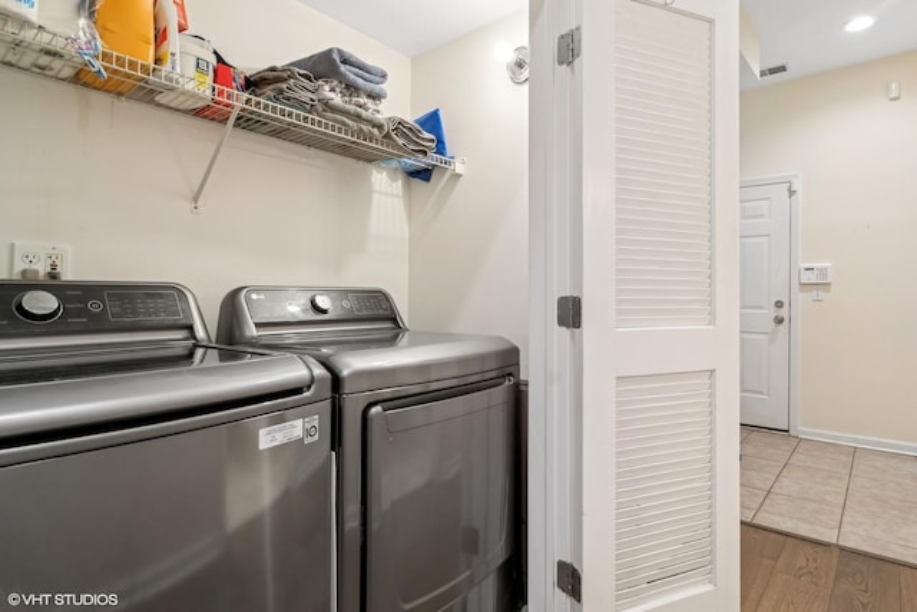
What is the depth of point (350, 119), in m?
1.592
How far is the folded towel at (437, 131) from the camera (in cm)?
204.7
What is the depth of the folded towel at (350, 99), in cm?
162.1
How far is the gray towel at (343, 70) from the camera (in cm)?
160.1
